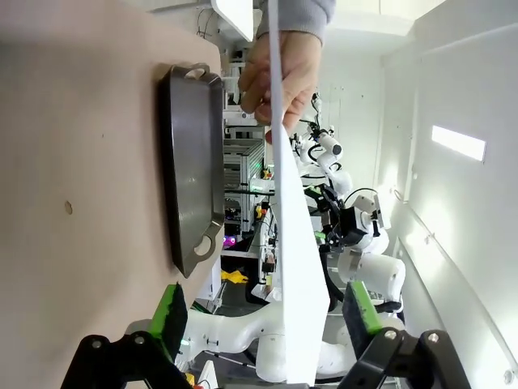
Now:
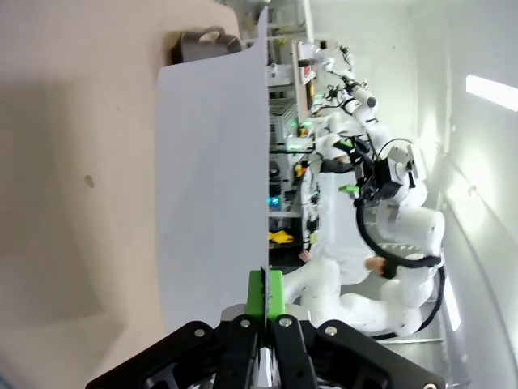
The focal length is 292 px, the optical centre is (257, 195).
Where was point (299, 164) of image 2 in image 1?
[259, 205]
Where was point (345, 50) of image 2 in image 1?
[314, 96]
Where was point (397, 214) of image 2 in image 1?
[359, 260]
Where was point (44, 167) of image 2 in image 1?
[26, 187]
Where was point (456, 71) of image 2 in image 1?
[422, 122]
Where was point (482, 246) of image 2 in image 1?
[438, 292]
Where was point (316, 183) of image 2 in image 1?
[275, 225]
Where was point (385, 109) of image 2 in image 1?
[348, 156]
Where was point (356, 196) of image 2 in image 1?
[322, 242]
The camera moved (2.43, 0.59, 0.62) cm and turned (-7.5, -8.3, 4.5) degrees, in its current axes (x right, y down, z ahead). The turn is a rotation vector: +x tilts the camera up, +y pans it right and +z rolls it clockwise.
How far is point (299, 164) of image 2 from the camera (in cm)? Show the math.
Same point in image 1: (259, 205)
Lens distortion: small
With the camera's turn undone = (259, 205) rotated by (7.5, 8.3, -4.5) degrees = (301, 165)
Parallax in x = 301 - 299 = 2 px, too small to triangulate
Depth: about 252.5 cm
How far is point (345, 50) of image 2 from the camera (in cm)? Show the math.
Same point in image 1: (314, 96)
Lens distortion: too large to triangulate
Depth: about 393.6 cm
